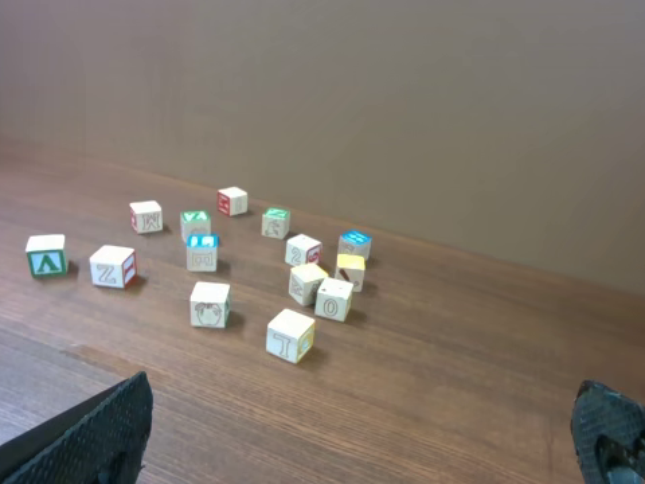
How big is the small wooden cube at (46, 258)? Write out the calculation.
Real size ≈ 4.0 cm
Endpoints: (45, 236), (47, 276)
Apparent size = √((47 - 45)² + (276 - 236)²) = 40 px
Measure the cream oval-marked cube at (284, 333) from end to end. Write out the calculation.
Real size ≈ 4.1 cm
Endpoints: (267, 327), (312, 344)
Apparent size = √((312 - 267)² + (344 - 327)²) = 48 px
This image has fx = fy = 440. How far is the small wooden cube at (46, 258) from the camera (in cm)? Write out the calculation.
Distance from the camera = focal length · real size / apparent size = 440 · 4.0 / 40 = 44.0 cm
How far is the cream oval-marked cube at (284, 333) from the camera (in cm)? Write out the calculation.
Distance from the camera = focal length · real size / apparent size = 440 · 4.1 / 48 = 37.6 cm
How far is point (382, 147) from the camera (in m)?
0.604
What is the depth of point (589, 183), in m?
0.547
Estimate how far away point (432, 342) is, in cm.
42.1
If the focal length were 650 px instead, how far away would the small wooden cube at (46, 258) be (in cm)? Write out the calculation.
Distance from the camera = focal length · real size / apparent size = 650 · 4.0 / 40 = 65.0 cm
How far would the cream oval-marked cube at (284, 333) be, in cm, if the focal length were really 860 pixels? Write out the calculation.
Distance from the camera = focal length · real size / apparent size = 860 · 4.1 / 48 = 73.5 cm
